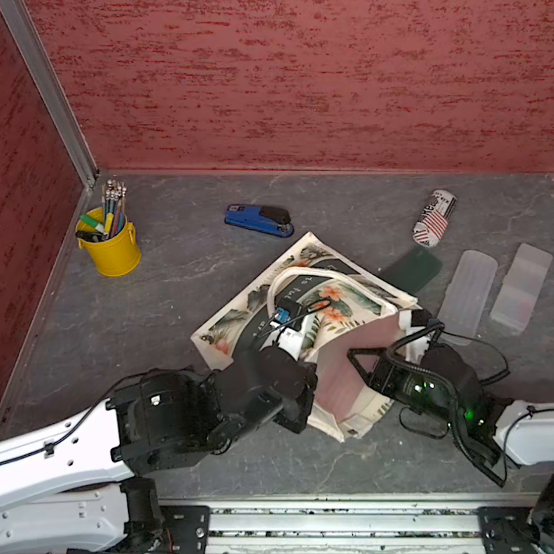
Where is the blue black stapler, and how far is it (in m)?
(269, 220), 1.101 m
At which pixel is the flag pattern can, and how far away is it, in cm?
(428, 230), 108.8 cm
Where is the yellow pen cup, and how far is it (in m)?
(104, 230), 0.989 m
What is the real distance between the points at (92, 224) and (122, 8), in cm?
41.4
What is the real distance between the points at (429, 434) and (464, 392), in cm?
14.8
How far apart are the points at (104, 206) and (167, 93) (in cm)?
29.1
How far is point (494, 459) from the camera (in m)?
0.655
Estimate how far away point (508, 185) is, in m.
1.214
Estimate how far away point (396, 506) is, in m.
0.795
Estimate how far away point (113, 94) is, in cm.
109.8
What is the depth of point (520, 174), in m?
1.239
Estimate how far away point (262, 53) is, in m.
1.004
